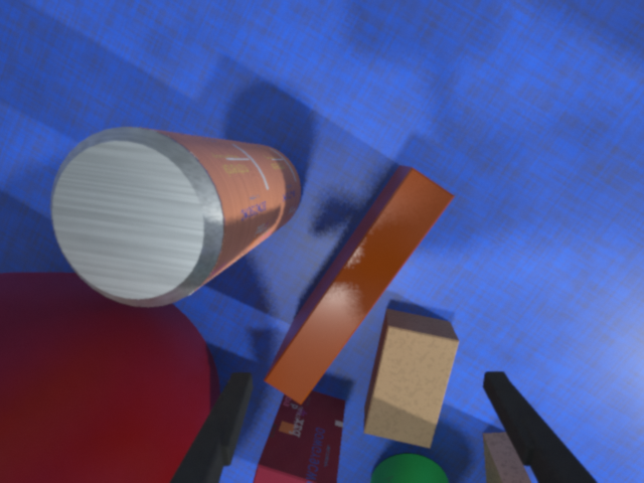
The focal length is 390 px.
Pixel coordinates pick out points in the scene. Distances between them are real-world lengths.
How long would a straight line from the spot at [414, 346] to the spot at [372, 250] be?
~8 cm
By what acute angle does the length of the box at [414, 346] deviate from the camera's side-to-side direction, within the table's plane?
~80°
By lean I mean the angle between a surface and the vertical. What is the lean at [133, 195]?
~90°
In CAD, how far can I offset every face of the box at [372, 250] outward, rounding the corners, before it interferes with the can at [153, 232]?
~4 cm
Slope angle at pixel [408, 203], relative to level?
~0°
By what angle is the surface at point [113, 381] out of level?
~84°
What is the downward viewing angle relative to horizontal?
~76°
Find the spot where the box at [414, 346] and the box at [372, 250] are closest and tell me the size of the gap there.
~2 cm
